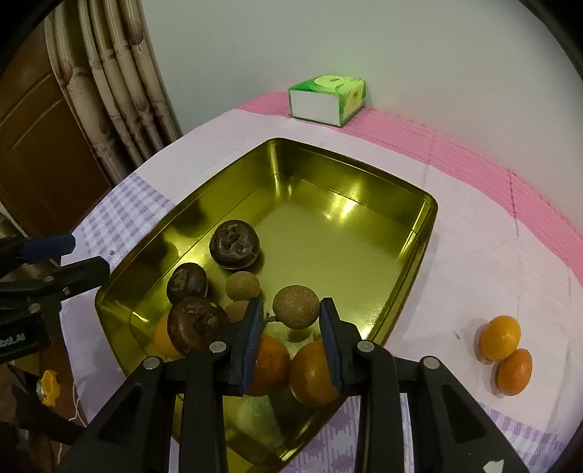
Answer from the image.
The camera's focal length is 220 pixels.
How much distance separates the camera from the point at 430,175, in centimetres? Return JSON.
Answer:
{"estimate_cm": 23.4}
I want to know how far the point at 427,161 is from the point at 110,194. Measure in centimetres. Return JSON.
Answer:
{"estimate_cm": 50.0}
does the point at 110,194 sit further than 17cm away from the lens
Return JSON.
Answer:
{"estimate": true}
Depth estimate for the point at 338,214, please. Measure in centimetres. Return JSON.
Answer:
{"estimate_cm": 20.6}
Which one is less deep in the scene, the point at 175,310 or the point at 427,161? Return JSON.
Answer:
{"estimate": "point at 175,310"}
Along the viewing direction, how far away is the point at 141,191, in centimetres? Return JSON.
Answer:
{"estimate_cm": 27.1}
